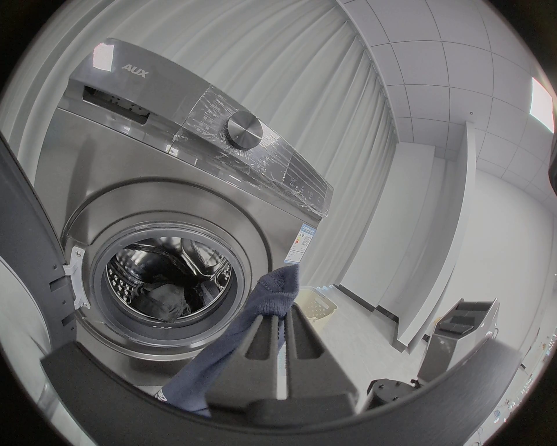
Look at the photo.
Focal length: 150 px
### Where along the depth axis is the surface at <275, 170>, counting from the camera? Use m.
Approximately 0.262 metres.

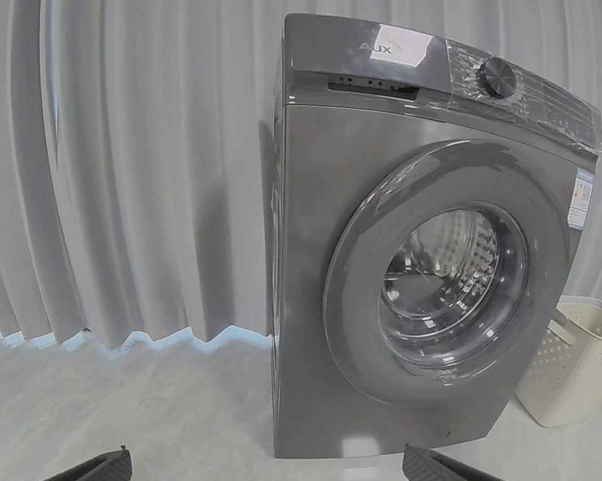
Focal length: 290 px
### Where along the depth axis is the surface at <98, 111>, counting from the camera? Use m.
Approximately 0.770 metres.

